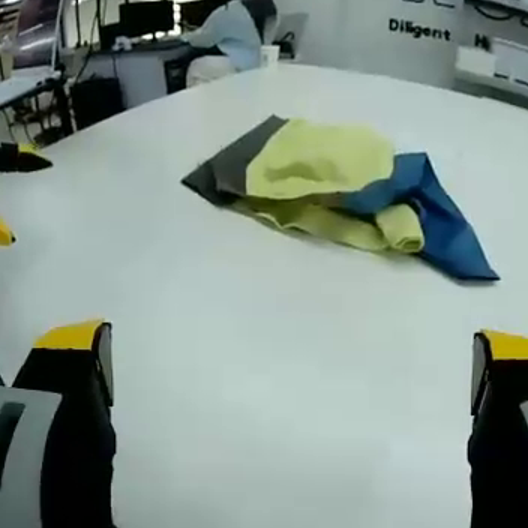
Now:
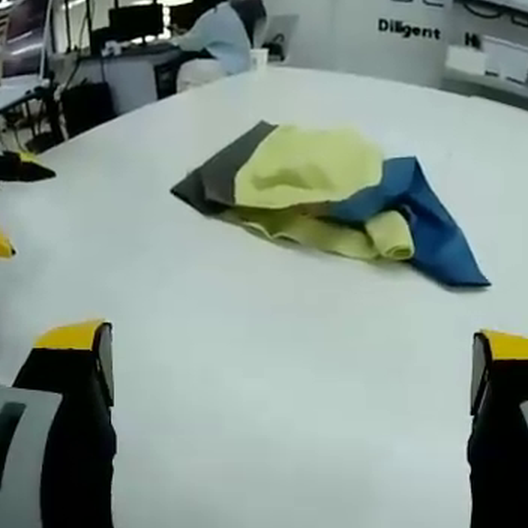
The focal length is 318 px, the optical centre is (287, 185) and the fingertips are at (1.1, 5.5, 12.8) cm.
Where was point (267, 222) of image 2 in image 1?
[278, 213]
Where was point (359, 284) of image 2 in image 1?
[368, 276]
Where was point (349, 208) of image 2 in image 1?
[360, 200]
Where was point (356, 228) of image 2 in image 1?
[366, 220]
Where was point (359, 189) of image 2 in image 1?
[370, 182]
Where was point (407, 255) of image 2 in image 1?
[416, 248]
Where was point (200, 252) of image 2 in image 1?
[208, 243]
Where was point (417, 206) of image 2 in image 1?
[427, 200]
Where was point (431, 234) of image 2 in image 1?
[440, 228]
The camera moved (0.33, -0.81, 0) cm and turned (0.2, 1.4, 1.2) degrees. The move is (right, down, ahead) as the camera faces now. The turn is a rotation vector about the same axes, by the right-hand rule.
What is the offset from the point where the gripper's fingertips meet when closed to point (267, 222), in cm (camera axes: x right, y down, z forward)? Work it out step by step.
Same point in image 1: (278, 213)
Lens distortion: small
With the camera's turn undone = (278, 213) rotated by (-0.2, -1.4, -1.2) degrees = (271, 214)
Disparity in y = 214 - 222 = -8 px, too small to triangulate
Estimated depth ≈ 32.5 cm
Right of the camera = (x - centre x) × depth / focal length = (267 - 287) × 32.5 / 318 = -2.0 cm
Down from the camera = (y - centre y) × depth / focal length = (222 - 185) × 32.5 / 318 = 3.8 cm
From the fingertips = (right, down, depth) - fingertips = (-2.0, 3.8, 32.5) - (1.1, 5.5, 12.8) = (-3.1, -1.7, 19.7) cm
Between the fingers? no
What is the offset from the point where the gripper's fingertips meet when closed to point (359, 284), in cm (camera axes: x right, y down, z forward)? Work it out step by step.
Same point in image 1: (368, 276)
Lens distortion: small
With the camera's turn undone = (368, 276) rotated by (-0.2, -1.4, -1.2) degrees = (362, 275)
Disparity in y = 275 - 284 = -9 px, too small to triangulate
Estimated depth ≈ 26.5 cm
Right of the camera ≈ 6.3 cm
Down from the camera ≈ 8.7 cm
From the fingertips = (right, down, depth) - fingertips = (6.3, 8.7, 26.5) - (1.1, 5.5, 12.8) = (5.2, 3.2, 13.7) cm
Between the fingers? no
